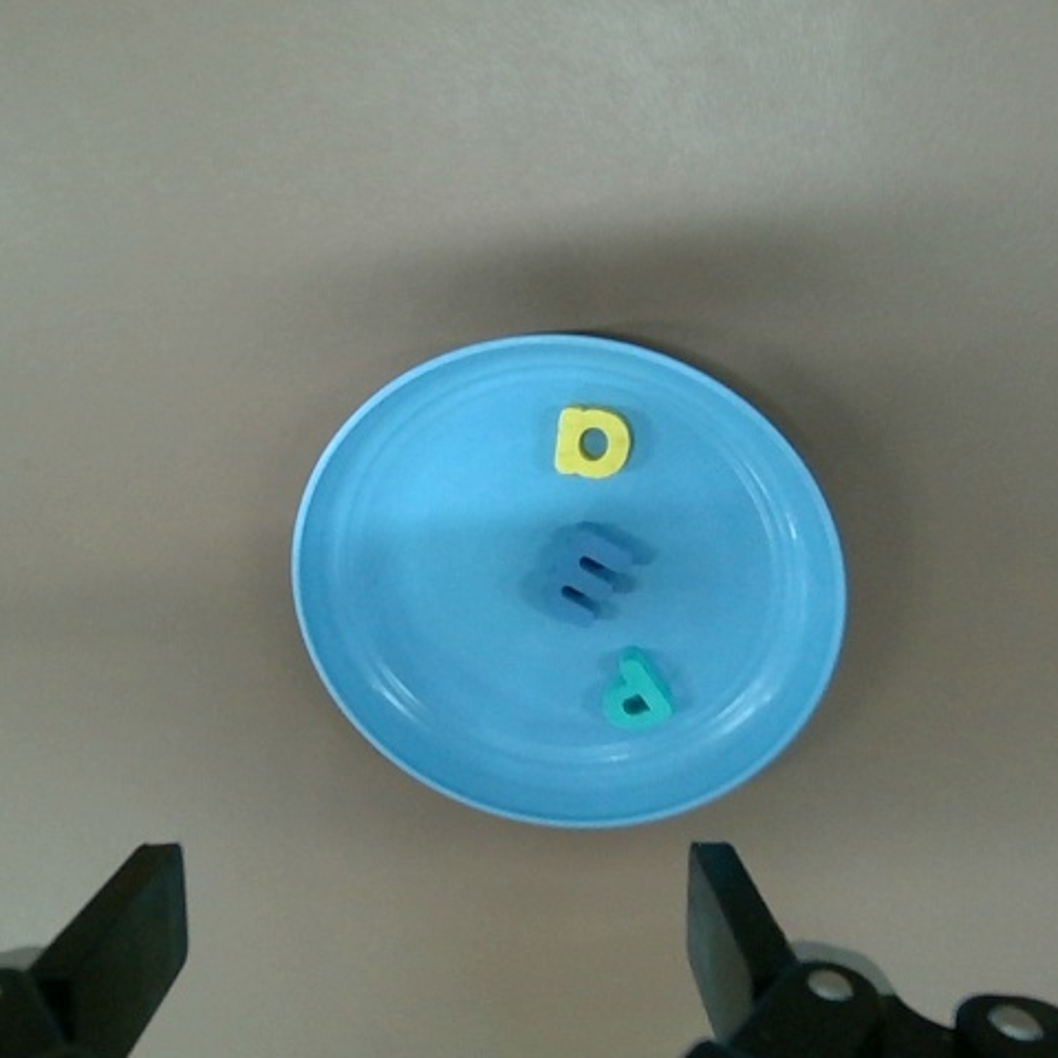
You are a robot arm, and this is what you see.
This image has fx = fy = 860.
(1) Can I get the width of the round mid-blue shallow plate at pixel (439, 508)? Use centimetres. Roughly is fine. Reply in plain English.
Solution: Edge to edge, the round mid-blue shallow plate at pixel (439, 508) spans 19 cm.
